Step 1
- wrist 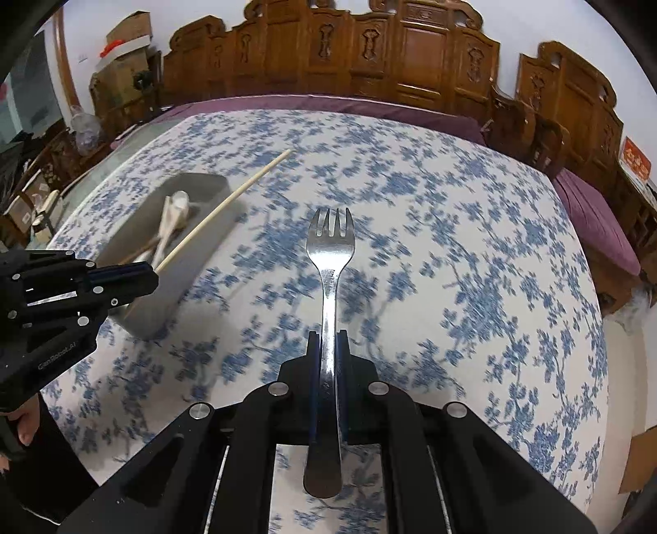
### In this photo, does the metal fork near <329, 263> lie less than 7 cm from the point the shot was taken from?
No

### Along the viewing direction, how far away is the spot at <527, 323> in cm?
Estimated at 20.9 cm.

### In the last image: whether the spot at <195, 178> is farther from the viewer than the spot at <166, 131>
No

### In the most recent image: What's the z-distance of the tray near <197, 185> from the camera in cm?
Its depth is about 29.7 cm.

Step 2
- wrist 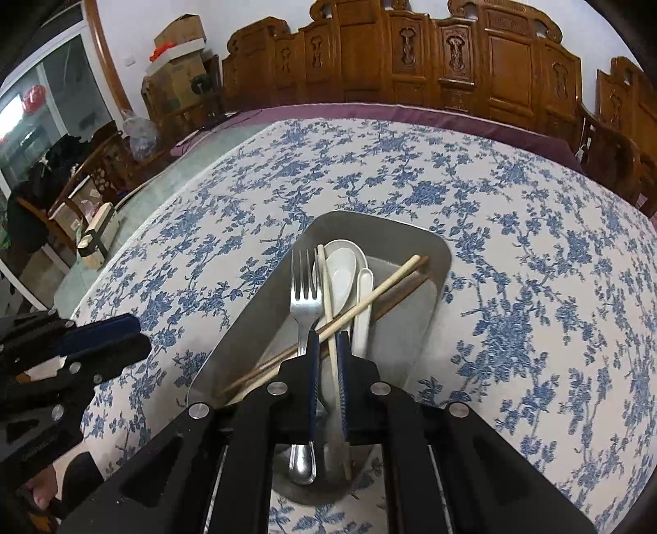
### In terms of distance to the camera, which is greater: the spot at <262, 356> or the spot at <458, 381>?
The spot at <262, 356> is the more distant one.

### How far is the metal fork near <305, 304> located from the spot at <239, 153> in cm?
Best guess: 48.3 cm.

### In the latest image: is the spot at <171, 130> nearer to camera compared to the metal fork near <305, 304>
No

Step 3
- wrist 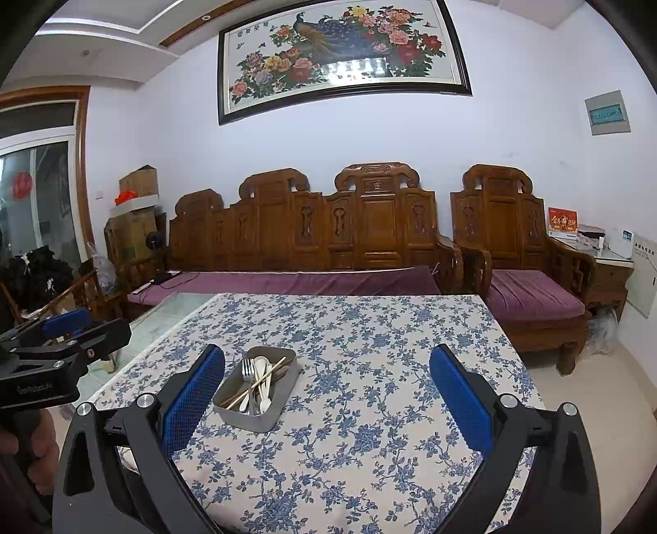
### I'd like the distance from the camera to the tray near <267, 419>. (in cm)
The depth is 39.5 cm.

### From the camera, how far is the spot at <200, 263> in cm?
It's about 185.5 cm away.

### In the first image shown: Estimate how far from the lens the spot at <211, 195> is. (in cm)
Looks like 30.7 cm.

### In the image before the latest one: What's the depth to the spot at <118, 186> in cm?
99.0 cm, roughly.

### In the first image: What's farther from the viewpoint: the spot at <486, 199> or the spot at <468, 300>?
The spot at <486, 199> is farther.

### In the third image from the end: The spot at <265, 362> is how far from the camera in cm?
It's roughly 20.3 cm from the lens.

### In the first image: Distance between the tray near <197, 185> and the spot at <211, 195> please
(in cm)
Best guess: 2.6 cm.

